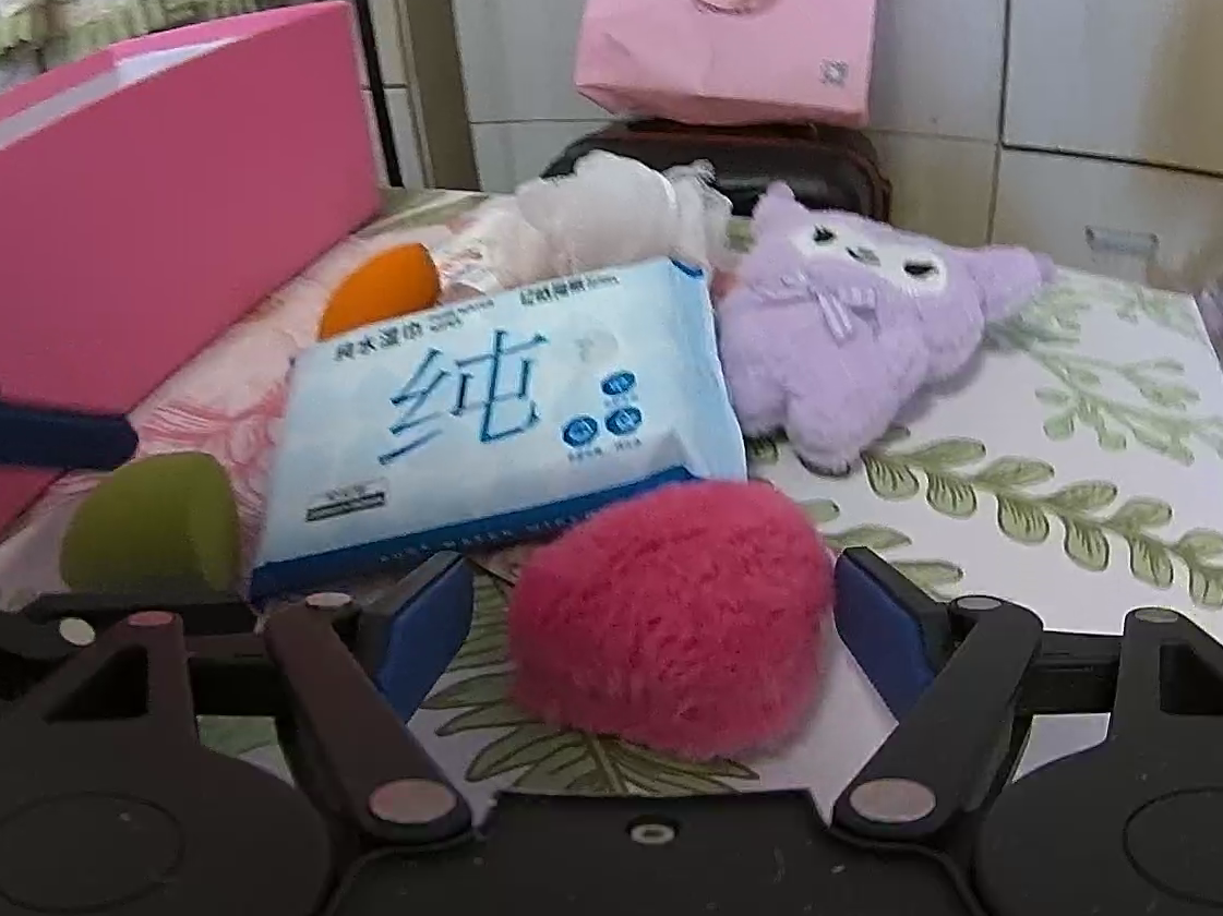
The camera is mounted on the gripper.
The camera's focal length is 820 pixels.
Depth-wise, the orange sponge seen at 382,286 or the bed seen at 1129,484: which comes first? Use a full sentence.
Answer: Measured from the camera, the closer of the orange sponge seen at 382,286 and the bed seen at 1129,484 is the bed.
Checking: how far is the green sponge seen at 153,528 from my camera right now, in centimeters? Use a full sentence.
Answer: In camera coordinates, the green sponge seen at 153,528 has a depth of 16.3 cm.
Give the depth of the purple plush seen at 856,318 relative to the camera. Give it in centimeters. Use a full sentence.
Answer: Measured from the camera, the purple plush seen at 856,318 is 21.4 cm away.
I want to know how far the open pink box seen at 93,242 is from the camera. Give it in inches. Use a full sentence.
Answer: The camera is separated from the open pink box seen at 93,242 by 9.0 in.
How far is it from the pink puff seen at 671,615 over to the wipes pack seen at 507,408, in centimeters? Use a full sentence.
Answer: The estimated distance from the wipes pack seen at 507,408 to the pink puff seen at 671,615 is 7.7 cm.
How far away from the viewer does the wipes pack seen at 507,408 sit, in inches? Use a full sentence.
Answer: From where the picture was taken, the wipes pack seen at 507,408 is about 7.5 in away.
